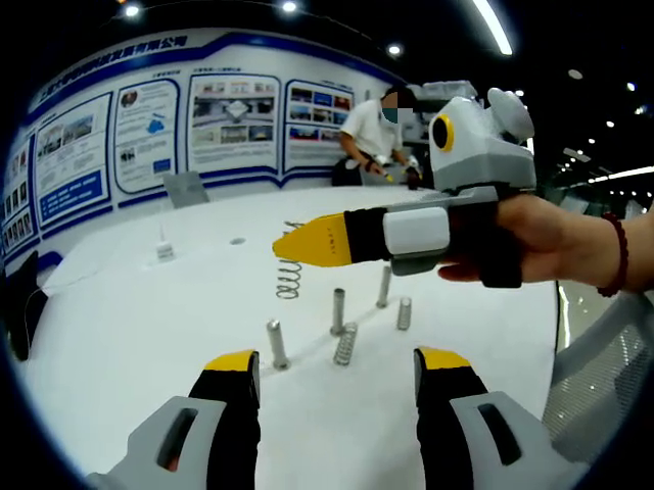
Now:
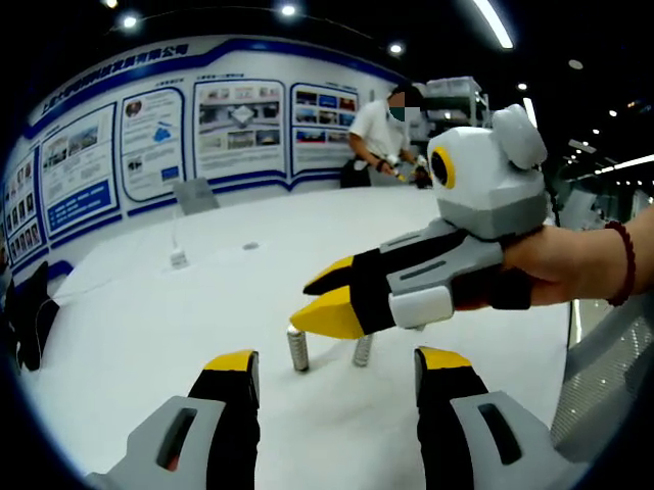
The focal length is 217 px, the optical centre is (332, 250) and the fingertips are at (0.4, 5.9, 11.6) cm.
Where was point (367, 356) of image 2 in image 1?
[349, 354]
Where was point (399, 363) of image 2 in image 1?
[382, 363]
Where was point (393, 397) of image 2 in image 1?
[380, 397]
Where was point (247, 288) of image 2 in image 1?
[232, 283]
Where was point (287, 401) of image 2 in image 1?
[272, 399]
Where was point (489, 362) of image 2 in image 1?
[478, 364]
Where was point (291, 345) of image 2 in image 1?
[271, 340]
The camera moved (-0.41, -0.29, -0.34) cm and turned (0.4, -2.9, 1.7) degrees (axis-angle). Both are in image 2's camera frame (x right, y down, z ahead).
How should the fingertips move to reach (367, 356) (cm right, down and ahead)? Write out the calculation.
Same point in image 1: (349, 354)
Lens distortion: small
With the camera's turn undone = (349, 354) rotated by (-0.4, 2.9, -1.7) degrees = (363, 356)
Disparity in x = 363 - 367 = -4 px, too small to triangulate
Depth by eye ≈ 20.2 cm
Right of the camera ≈ 3.6 cm
Down from the camera ≈ 10.9 cm
From the fingertips = (right, down, depth) - fingertips = (3.6, 10.9, 20.2) - (0.4, 5.9, 11.6) = (3.2, 5.0, 8.6) cm
Would the fingertips close on that exact spot? no
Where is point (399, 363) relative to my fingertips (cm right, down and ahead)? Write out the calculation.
Same point in image 1: (382, 363)
Lens distortion: too large to triangulate
Depth by eye ≈ 19.3 cm
Right of the camera ≈ 6.8 cm
Down from the camera ≈ 11.6 cm
From the fingertips = (right, down, depth) - fingertips = (6.8, 11.6, 19.3) - (0.4, 5.9, 11.6) = (6.4, 5.7, 7.7) cm
Would the fingertips close on that exact spot? no
